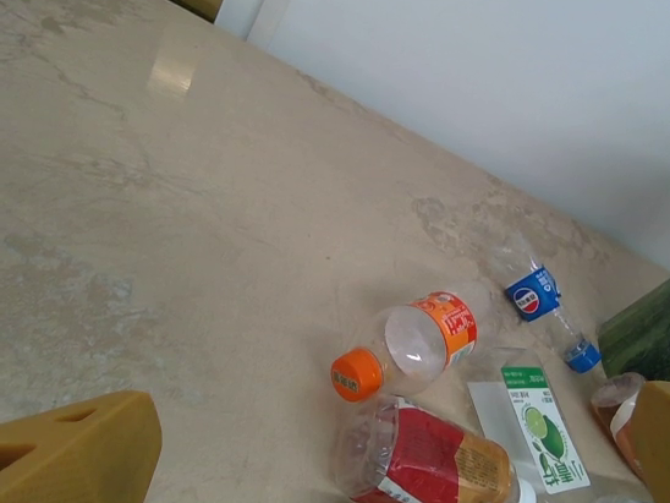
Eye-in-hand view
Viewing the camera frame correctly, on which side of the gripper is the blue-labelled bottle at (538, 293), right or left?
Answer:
right
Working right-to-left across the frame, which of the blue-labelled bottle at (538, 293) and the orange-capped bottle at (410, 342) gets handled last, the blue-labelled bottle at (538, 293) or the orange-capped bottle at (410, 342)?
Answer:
the orange-capped bottle
